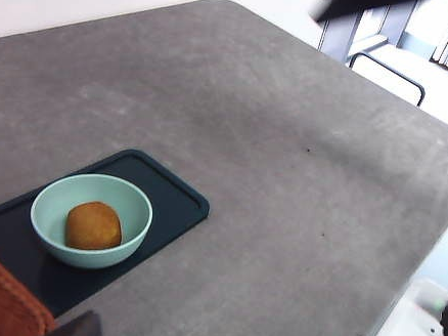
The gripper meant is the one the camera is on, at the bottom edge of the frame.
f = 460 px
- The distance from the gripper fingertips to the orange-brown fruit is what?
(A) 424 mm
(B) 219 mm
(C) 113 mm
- A
